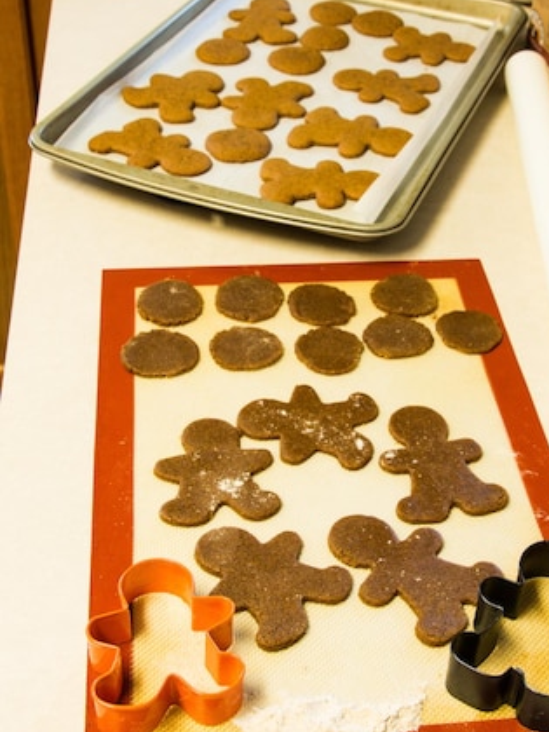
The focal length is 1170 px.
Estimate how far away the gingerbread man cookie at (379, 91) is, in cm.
115.7
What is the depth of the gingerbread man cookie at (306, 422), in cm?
79.7
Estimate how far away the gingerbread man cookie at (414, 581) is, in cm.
70.3
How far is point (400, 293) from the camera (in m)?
0.921
